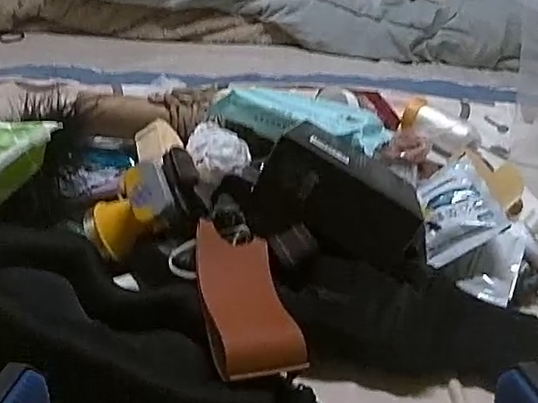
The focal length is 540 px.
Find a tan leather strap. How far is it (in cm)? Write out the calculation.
Position in the image: (246, 306)
Opposite edges: (202, 307), (276, 290)
Span in pixels = sqrt((276 - 202)**2 + (307 - 290)**2) = 76 px
True span ~ 4.1 cm
Depth = focal length * true span / span in pixels = 540 * 4.1 / 76 = 29.1 cm
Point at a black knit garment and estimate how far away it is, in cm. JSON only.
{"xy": [97, 325], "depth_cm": 25.7}
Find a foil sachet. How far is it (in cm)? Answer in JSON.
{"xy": [463, 212], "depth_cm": 36.4}
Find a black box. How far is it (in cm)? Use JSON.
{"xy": [343, 193], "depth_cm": 30.1}
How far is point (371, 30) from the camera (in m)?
0.861
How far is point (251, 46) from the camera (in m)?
0.879
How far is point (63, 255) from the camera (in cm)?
27.9
